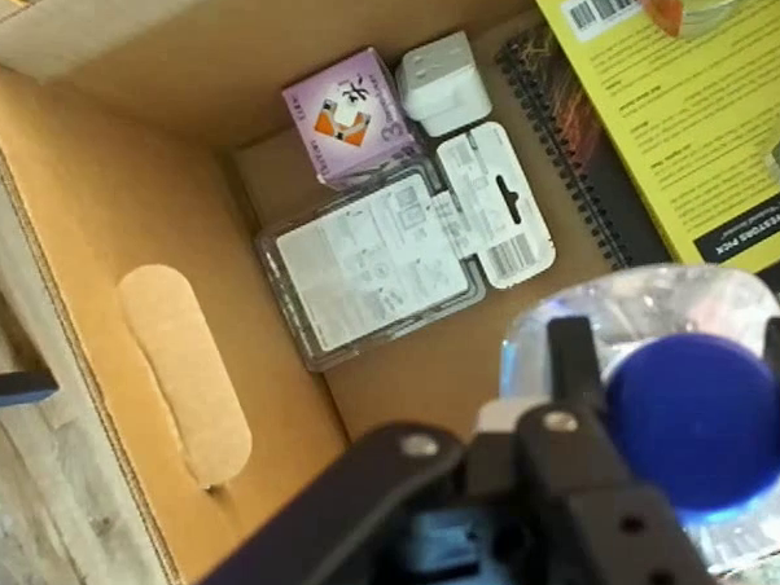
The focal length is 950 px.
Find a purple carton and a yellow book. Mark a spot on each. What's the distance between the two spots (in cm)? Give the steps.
Purple carton: pixel (345, 109), depth ≈ 55.7 cm
Yellow book: pixel (691, 96), depth ≈ 55.9 cm
Difference in the image plane ≈ 20.3 cm
Depth difference = 55.9 - 55.7 = 0.2 cm
Distance = √(difference in the image plane² + depth difference²) = √(20.3² + 0.2²) = 20.3 cm
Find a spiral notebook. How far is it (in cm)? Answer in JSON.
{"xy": [535, 64], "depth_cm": 59.9}
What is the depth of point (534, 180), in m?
0.603
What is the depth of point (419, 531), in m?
0.114
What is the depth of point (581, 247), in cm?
60.0
